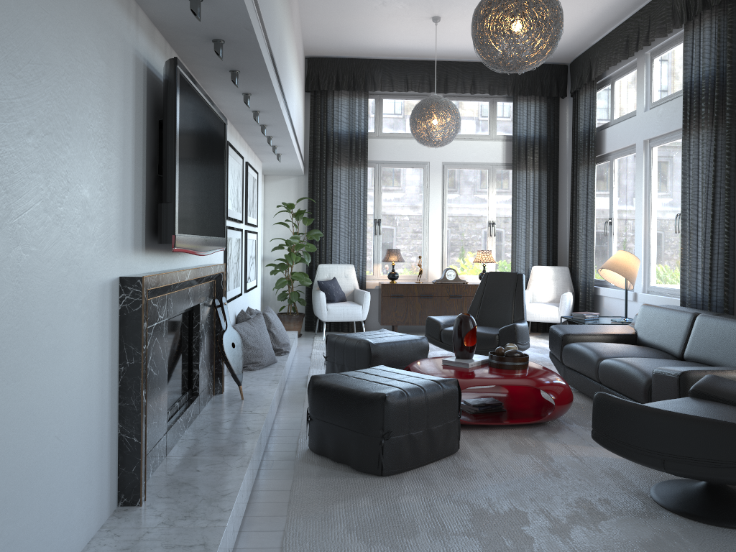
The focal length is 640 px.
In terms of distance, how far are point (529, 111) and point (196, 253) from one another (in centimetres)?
593

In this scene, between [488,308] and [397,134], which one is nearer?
[488,308]

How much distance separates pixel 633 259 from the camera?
17.4 feet

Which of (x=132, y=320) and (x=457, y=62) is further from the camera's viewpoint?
(x=457, y=62)

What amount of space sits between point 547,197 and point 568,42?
1.81 meters

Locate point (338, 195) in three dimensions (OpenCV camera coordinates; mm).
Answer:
(-359, -658, 7670)

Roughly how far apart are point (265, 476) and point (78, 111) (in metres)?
1.79

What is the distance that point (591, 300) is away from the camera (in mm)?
7078

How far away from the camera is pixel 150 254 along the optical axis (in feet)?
8.14

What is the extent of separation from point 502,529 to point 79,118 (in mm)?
1968

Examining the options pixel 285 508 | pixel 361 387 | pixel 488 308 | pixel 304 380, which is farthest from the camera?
pixel 488 308

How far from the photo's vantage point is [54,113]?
5.25ft

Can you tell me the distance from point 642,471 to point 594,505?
0.53 m

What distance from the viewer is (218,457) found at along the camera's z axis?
103 inches

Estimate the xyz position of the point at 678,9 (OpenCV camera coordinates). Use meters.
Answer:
(2.60, -2.01, 5.33)

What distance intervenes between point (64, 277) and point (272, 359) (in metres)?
3.09

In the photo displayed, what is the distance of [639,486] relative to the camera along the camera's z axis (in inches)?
107

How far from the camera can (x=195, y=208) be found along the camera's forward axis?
276 cm

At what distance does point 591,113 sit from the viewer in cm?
715

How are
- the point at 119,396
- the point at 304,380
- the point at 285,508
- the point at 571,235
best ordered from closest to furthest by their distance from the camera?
the point at 119,396 < the point at 285,508 < the point at 304,380 < the point at 571,235

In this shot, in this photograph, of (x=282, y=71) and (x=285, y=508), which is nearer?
(x=285, y=508)

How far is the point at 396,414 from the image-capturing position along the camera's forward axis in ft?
9.35

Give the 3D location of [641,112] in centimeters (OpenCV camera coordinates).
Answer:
(267, -134, 621)
